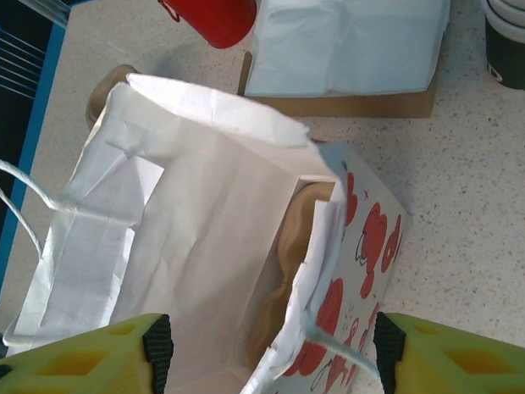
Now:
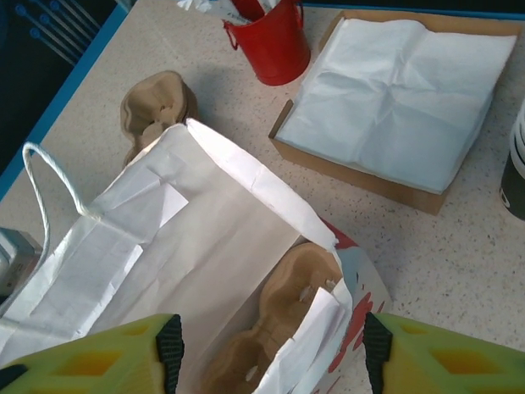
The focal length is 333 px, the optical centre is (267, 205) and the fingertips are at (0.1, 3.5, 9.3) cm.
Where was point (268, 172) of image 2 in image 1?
[222, 94]
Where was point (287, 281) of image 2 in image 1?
[299, 230]
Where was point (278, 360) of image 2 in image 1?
[296, 288]
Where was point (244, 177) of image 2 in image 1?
[201, 112]
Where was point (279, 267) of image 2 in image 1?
[288, 218]
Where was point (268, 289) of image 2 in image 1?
[283, 244]
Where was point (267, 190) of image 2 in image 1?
[227, 114]
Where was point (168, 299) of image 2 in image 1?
[181, 278]
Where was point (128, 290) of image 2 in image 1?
[135, 277]
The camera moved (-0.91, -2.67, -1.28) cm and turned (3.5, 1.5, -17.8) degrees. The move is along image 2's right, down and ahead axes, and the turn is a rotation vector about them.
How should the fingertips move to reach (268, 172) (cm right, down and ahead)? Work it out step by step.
Same point in image 1: (222, 94)
Lens distortion: small
With the camera's turn undone = (222, 94) rotated by (-3.5, -1.5, 17.8) degrees = (247, 106)
Disparity in y = 106 - 172 = -66 px
Pixels from centre = 106 - 205 = -99 px
Depth = (focal length * move down - pixels from centre * move ahead) / disparity = (333 * (-2.67) - (-99) * (-1.28)) / (-66) = (-889.11 - 126.72) / (-66) = -1015.83 / (-66) = 15.4 cm
Right of the camera = (x - centre x) * depth / focal length = (268 - 267) * 15.4 / 333 = 0.0 cm
Down from the camera = (y - centre y) * depth / focal length = (172 - 205) * 15.4 / 333 = -1.5 cm
From the fingertips = (right, down, depth) - fingertips = (0.0, -1.5, 15.4) - (0.1, 3.5, 9.3) = (-0.1, -5.0, 6.1) cm
Between the fingers? no
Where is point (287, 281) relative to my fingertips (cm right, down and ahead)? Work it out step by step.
Same point in image 1: (299, 230)
Lens distortion: small
With the camera's turn undone = (299, 230) rotated by (-3.5, -1.5, 17.8) degrees = (278, 258)
Disparity in y = 258 - 281 = -23 px
Pixels from centre = 258 - 205 = 53 px
Depth = (focal length * move down - pixels from centre * move ahead) / disparity = (333 * (-2.67) - 53 * (-1.28)) / (-23) = (-889.11 - (-67.84)) / (-23) = -821.27 / (-23) = 35.7 cm
Right of the camera = (x - centre x) * depth / focal length = (287 - 267) * 35.7 / 333 = 2.1 cm
Down from the camera = (y - centre y) * depth / focal length = (281 - 205) * 35.7 / 333 = 8.1 cm
From the fingertips = (right, down, depth) - fingertips = (2.1, 8.1, 35.7) - (0.1, 3.5, 9.3) = (2.0, 4.6, 26.4) cm
Between the fingers? no
